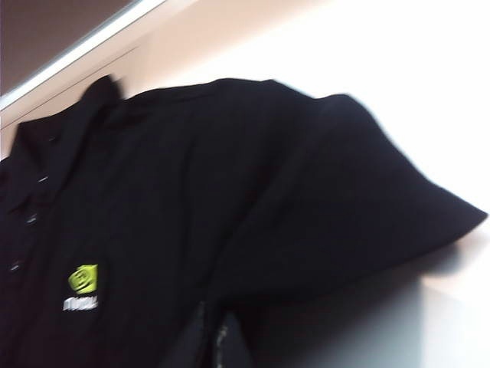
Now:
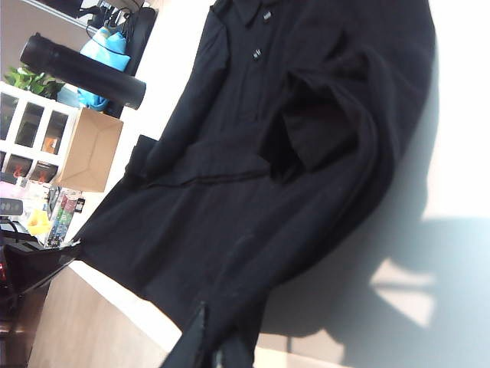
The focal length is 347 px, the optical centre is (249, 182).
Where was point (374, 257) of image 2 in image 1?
out of view
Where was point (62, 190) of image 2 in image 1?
out of view
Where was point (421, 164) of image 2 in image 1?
out of view
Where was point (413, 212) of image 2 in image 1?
out of view
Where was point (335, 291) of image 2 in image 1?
out of view
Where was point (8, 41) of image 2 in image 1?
out of view
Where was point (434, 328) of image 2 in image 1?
out of view
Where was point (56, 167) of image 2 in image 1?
out of view
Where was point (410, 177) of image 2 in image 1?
out of view
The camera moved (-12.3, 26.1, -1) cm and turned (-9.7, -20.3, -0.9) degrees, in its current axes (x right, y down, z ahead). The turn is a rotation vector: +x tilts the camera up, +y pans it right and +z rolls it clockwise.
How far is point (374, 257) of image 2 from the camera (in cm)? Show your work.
In image 1: out of view, so can't triangulate
Estimated depth ≈ 22.0 cm
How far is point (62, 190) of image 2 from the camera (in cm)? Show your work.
In image 1: out of view, so can't triangulate
Estimated depth ≈ 102.1 cm
